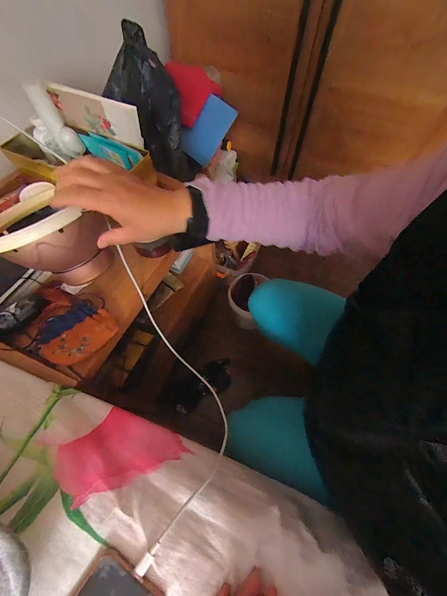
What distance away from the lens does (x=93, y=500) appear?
0.801 ft

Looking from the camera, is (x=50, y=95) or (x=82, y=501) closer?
(x=82, y=501)

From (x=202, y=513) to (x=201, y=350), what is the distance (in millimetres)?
544

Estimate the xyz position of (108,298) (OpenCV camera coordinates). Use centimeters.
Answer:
(-19.5, 0.2, 40.1)

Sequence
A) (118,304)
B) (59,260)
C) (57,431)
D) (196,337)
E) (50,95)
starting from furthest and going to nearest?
(196,337) → (50,95) → (118,304) → (59,260) → (57,431)

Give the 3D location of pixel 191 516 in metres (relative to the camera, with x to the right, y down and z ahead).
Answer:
(-0.035, 0.246, 0.255)

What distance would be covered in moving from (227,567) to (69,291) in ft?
1.42

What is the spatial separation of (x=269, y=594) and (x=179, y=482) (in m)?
0.14

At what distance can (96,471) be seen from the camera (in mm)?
260

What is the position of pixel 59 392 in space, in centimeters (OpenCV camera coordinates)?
(-21.2, 12.3, 30.5)

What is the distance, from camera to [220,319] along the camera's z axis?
0.87m

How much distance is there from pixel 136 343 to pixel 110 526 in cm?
29.9

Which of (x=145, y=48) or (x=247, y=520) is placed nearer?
(x=247, y=520)

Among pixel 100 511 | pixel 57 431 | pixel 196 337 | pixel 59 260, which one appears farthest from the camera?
pixel 196 337

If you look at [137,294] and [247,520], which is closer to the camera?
[247,520]

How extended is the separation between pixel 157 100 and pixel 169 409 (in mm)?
772

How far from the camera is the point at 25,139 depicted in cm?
51.2

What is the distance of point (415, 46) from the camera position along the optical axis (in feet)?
1.84

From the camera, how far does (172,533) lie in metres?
0.24

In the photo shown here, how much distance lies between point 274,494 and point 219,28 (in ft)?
3.89

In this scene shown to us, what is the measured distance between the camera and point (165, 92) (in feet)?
1.65

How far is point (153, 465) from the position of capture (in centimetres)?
28.2

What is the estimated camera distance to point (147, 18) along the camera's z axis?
748 mm
